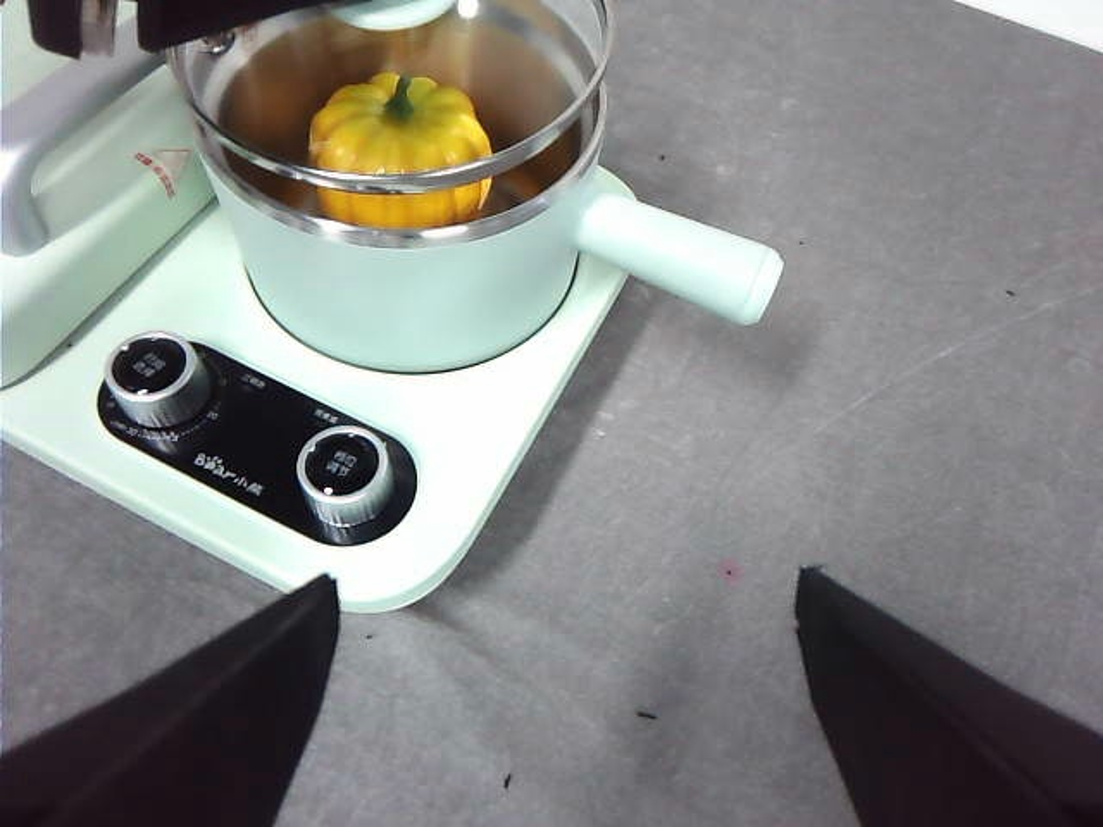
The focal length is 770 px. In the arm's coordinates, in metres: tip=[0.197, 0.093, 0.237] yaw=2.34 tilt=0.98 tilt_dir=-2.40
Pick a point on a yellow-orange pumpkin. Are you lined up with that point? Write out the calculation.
Yellow-orange pumpkin: at (398, 143)
Where the gripper would land if it went straight down: (538, 808)
Gap right in the image ≈ -0.068 m
Gap up in the image ≈ 0.234 m
Image right, in the arm's axes = (cos(yaw), sin(yaw)) = (cos(2.34), sin(2.34)) = (-0.696, 0.718)
Image up, in the arm's axes = (-sin(yaw), cos(yaw)) = (-0.718, -0.696)
Move = gap right · image right + gap up · image up = -0.068 · (-0.696, 0.718) + 0.234 · (-0.718, -0.696) = (-0.121, -0.212) m
Target = tip + move = (0.197, 0.093) + (-0.121, -0.212) = (0.076, -0.119) m
Length of the move = √((-0.121)² + (-0.212)²) = 0.244 m
Lined up (within 0.02 m)? 0.244 ≥ 0.02, so no
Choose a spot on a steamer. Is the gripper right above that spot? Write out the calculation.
Steamer: at (412, 274)
Where the gripper would land if it went straight down: (538, 808)
Gap right in the image ≈ -0.052 m
Gap up in the image ≈ 0.152 m
Image right, in the arm's axes = (cos(yaw), sin(yaw)) = (cos(2.34), sin(2.34)) = (-0.696, 0.718)
Image up, in the arm's axes = (-sin(yaw), cos(yaw)) = (-0.718, -0.696)
Move = gap right · image right + gap up · image up = -0.052 · (-0.696, 0.718) + 0.152 · (-0.718, -0.696) = (-0.073, -0.143) m
Target = tip + move = (0.197, 0.093) + (-0.073, -0.143) = (0.124, -0.050) m
Length of the move = √((-0.073)² + (-0.143)²) = 0.161 m
Lined up (within 0.02 m)? 0.161 ≥ 0.02, so no
